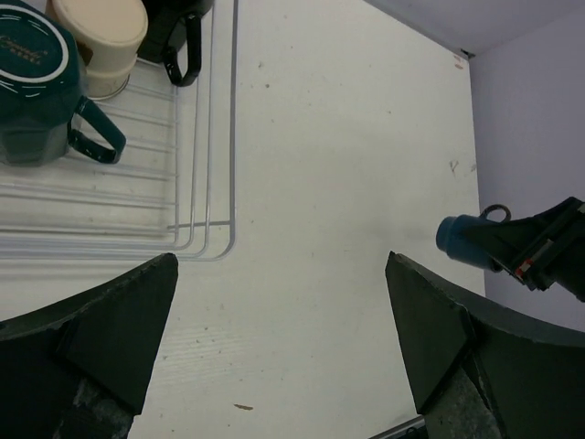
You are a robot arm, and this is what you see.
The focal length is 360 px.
### How long is a straight line from the fingertips to the dish rack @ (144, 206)? (Unit: m)
Around 0.268 m, I'd say.

### What's the approach-axis offset to the black mug @ (174, 18) from the fingertips? (Unit: m)
Still 0.268 m.

### Are my finger tips less than 0.077 m off from the dark teal cup? True or false?
False

### To grab the black mug @ (174, 18), do I steer left or right?
Looks like left.

